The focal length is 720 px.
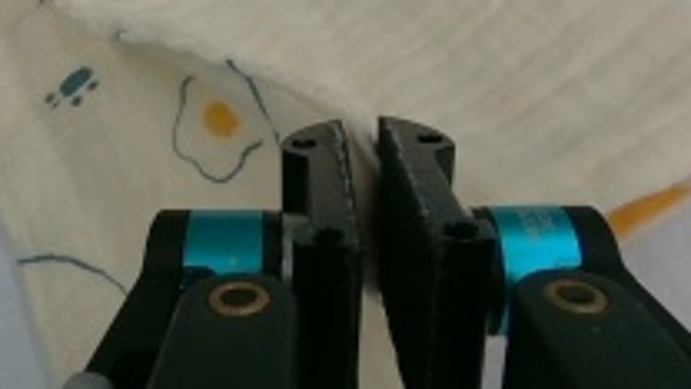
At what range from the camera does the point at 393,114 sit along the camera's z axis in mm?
171

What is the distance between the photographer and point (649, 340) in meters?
0.066

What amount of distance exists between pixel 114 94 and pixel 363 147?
3.56 inches

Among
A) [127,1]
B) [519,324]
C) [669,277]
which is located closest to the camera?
[519,324]

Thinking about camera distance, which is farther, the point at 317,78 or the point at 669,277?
the point at 317,78

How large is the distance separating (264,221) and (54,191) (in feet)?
0.359

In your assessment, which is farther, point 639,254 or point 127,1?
point 127,1

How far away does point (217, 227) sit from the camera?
88mm

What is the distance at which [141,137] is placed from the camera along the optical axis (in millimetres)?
181

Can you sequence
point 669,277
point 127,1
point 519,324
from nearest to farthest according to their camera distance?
point 519,324
point 669,277
point 127,1

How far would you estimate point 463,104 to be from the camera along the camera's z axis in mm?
170

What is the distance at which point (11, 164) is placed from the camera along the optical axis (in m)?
0.184

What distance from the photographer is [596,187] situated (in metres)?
0.148

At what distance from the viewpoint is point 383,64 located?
0.582ft

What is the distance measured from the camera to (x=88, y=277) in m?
0.167

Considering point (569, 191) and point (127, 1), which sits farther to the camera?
point (127, 1)

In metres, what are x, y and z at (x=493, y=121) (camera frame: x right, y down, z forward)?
(0.033, -0.017, 0.166)

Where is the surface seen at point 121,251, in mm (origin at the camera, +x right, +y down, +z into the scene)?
(-53, 13, 169)

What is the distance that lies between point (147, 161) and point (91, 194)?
0.054 feet

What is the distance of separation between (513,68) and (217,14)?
7.9 centimetres

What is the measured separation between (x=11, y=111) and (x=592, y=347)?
174mm

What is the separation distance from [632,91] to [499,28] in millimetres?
34

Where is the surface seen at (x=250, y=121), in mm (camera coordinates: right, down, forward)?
(-24, -18, 176)
